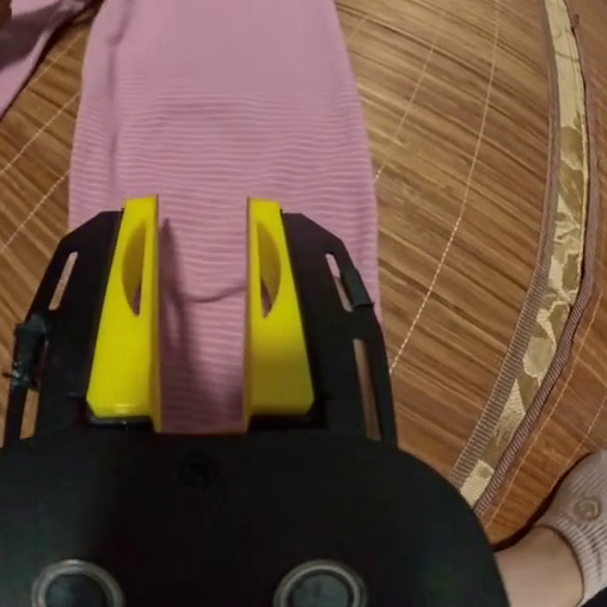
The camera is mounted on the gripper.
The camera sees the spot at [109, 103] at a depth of 7.6 inches.
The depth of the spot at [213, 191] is 8.0 inches.
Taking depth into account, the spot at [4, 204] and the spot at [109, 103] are 4.7 inches apart.
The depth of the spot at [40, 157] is 7.3 inches.
